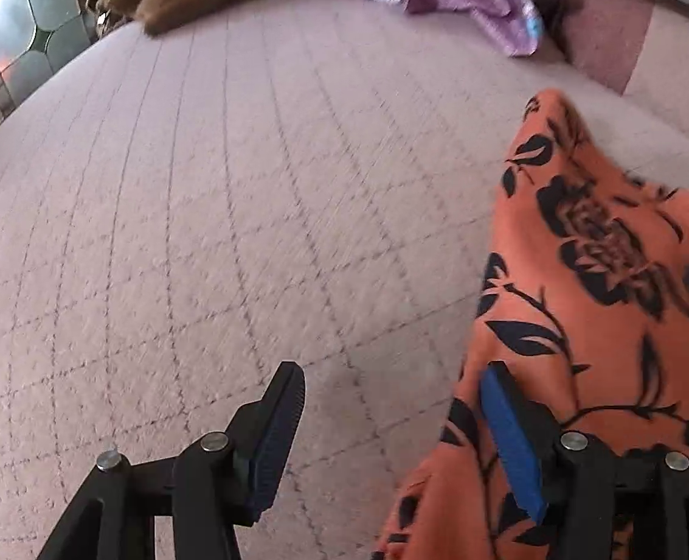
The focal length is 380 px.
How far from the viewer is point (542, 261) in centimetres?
12.3

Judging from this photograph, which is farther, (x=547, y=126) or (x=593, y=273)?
(x=547, y=126)

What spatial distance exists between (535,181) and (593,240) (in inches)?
1.42

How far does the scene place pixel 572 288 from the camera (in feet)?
0.383

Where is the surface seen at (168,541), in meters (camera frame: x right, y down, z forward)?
(-0.067, 0.093, 0.098)

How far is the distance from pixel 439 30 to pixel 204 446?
0.353 meters

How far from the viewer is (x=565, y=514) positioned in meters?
0.051

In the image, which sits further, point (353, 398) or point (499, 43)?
point (499, 43)

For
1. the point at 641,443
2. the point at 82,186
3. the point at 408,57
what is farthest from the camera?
the point at 408,57

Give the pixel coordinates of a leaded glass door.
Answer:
[13,7]

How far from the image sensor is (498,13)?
0.247m

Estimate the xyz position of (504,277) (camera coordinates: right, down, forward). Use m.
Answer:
(0.059, -0.001, 0.128)

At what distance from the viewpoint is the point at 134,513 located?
0.195ft

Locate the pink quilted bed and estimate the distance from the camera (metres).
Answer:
(207, 220), 0.169 metres

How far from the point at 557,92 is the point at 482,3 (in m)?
0.168

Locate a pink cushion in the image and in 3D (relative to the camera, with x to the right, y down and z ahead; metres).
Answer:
(602, 19), at (0.276, -0.292, 0.258)

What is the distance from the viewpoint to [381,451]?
0.395ft

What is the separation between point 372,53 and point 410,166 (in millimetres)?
133

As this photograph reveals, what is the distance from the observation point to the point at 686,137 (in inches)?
10.60

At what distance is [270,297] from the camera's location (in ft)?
0.492
